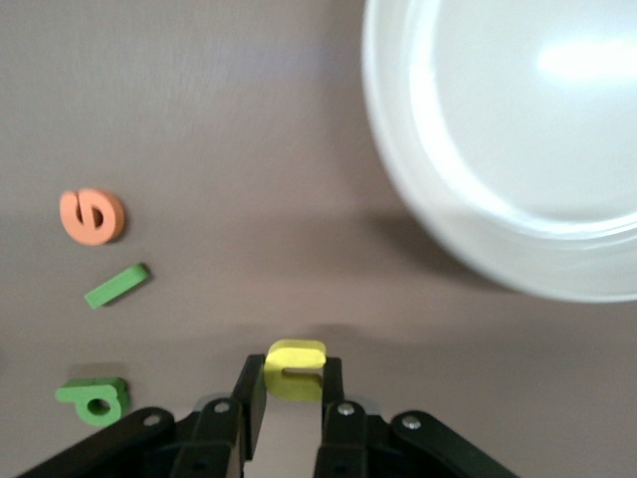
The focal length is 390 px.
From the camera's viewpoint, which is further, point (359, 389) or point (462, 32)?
point (359, 389)

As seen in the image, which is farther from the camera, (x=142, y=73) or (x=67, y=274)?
(x=67, y=274)

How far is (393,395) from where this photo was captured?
19.8 cm

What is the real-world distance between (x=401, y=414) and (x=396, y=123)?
0.102 metres

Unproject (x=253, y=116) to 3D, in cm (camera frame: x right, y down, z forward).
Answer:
(-3.0, -5.5, 17.0)

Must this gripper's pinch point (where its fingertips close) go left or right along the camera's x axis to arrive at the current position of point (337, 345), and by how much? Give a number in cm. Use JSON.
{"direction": "right", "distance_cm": 1.9}

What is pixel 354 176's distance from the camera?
174mm

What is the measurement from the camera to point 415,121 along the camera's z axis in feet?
0.511

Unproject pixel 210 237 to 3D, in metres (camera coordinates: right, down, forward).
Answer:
(-0.052, -0.001, 0.183)

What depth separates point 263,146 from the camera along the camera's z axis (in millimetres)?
172

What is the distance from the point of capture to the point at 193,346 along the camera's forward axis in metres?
0.195

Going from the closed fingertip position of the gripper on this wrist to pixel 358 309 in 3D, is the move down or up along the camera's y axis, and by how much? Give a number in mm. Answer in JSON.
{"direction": "up", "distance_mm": 26}

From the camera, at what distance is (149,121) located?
0.563 ft

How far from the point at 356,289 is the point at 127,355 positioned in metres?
0.123

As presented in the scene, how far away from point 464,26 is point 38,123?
7.49 inches

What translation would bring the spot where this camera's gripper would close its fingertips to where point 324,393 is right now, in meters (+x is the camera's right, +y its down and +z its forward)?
(0.012, -0.008, -0.035)

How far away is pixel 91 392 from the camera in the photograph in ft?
0.640

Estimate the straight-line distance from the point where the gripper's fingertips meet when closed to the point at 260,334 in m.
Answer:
0.037

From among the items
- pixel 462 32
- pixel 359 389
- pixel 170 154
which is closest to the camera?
pixel 462 32

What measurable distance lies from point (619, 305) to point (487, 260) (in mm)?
85

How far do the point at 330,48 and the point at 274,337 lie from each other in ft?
0.446

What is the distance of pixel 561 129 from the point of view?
0.533ft

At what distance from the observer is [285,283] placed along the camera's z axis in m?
0.186

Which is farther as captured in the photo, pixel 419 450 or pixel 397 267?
pixel 397 267

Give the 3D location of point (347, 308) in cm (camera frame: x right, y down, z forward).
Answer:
(1.3, 3.3, 18.8)

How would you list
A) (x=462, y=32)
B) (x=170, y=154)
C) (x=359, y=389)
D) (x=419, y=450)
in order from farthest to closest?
(x=359, y=389) > (x=170, y=154) > (x=462, y=32) > (x=419, y=450)

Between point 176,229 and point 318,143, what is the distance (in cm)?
7.8
